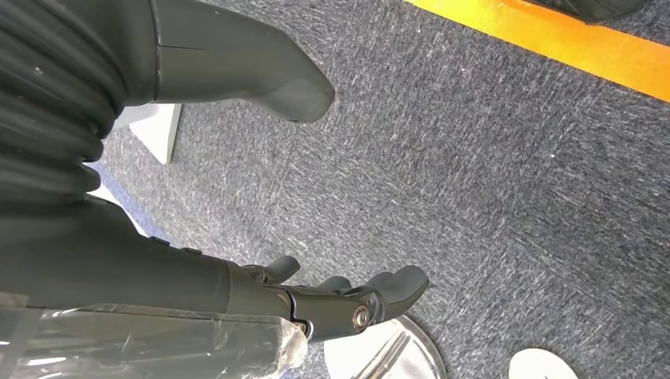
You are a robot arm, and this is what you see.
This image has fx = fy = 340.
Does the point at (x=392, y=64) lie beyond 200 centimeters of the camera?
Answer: No
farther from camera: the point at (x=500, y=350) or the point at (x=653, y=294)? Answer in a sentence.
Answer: The point at (x=500, y=350) sits farther back.
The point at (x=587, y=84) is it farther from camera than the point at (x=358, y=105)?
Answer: No
